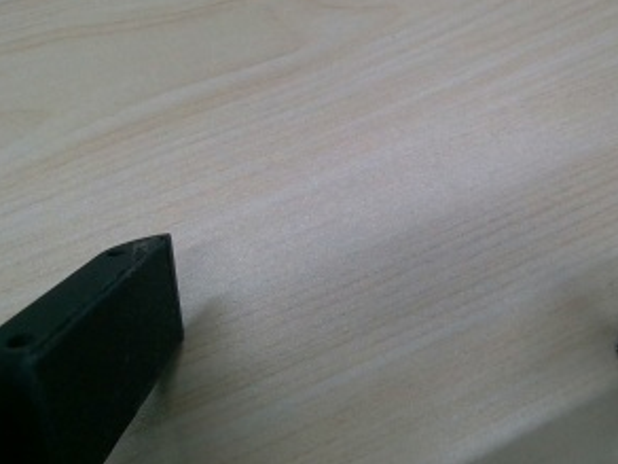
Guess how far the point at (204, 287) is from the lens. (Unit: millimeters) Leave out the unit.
108
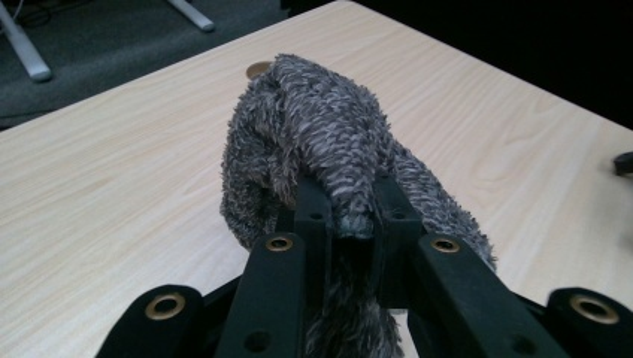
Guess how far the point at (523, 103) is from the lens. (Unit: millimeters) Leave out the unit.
402
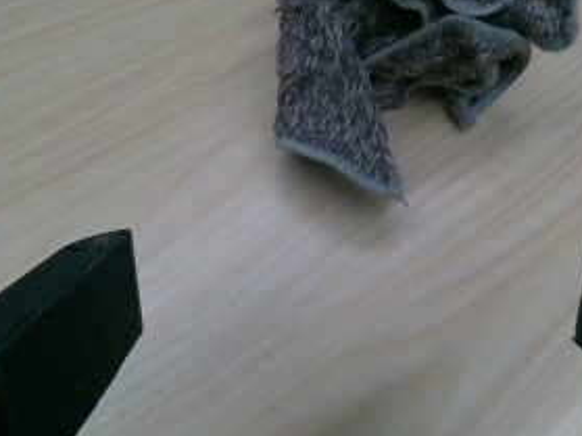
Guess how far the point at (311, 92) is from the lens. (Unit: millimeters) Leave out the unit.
184
